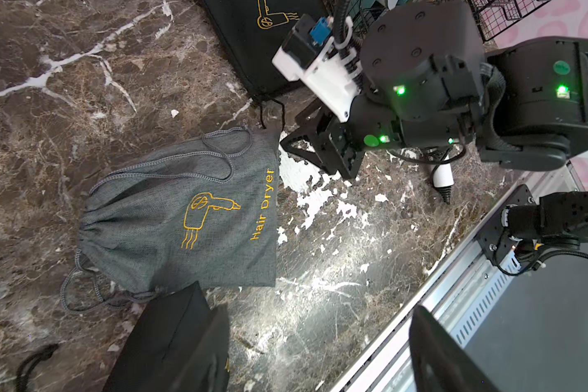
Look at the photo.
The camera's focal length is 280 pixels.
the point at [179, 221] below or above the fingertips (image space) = Above
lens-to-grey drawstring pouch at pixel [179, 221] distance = 289 millimetres
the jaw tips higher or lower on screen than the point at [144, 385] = Higher
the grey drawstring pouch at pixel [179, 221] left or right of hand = Left
